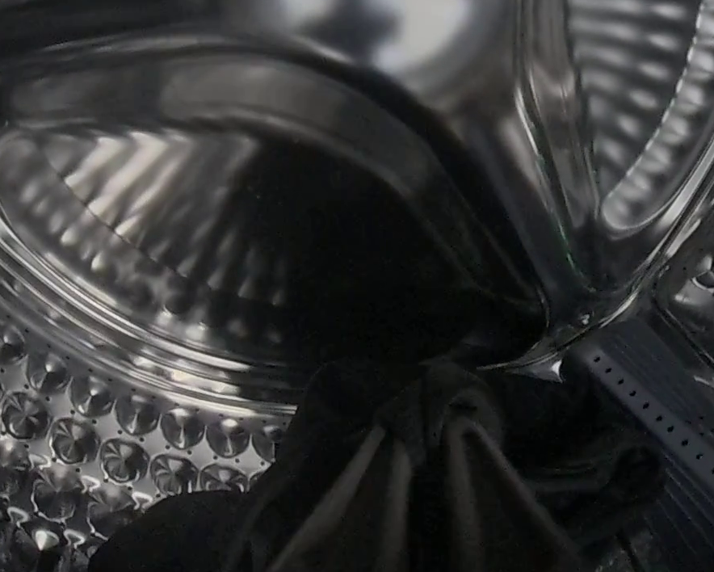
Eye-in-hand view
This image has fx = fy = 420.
Operator: Point to a dark ribbed lifter.
Robot: (x=679, y=452)
